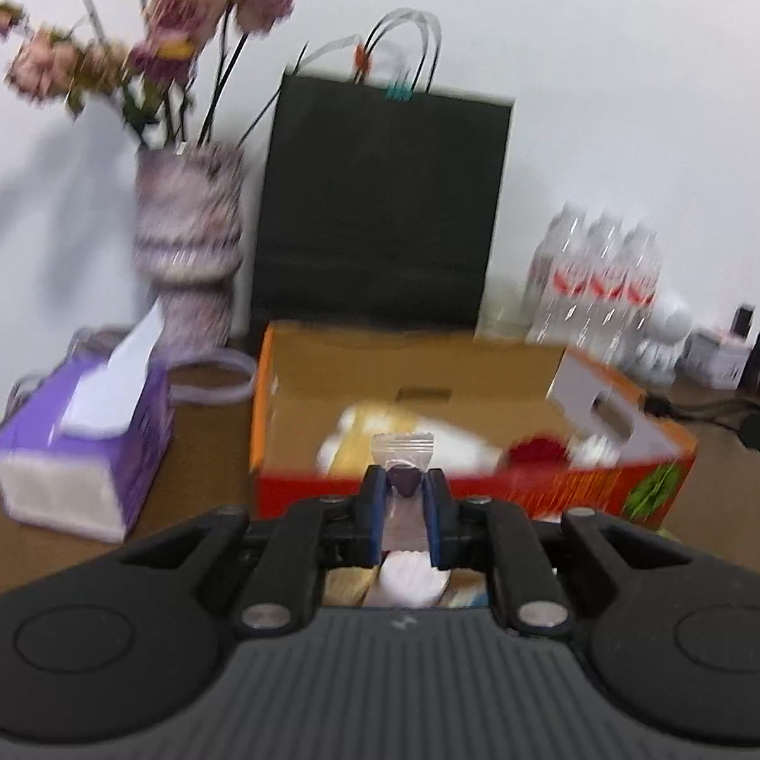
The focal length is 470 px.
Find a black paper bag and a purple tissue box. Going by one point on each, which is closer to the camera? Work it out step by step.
Black paper bag: pixel (379, 210), depth ≈ 49.0 cm
Purple tissue box: pixel (88, 444), depth ≈ 23.2 cm
Depths: 23.2 < 49.0
Answer: purple tissue box
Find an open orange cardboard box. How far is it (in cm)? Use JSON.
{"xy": [600, 482], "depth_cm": 30.3}
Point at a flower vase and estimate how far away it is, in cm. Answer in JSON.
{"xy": [189, 242], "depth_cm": 45.5}
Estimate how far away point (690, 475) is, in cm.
42.4
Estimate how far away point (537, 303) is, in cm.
63.0
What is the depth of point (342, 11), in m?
0.480
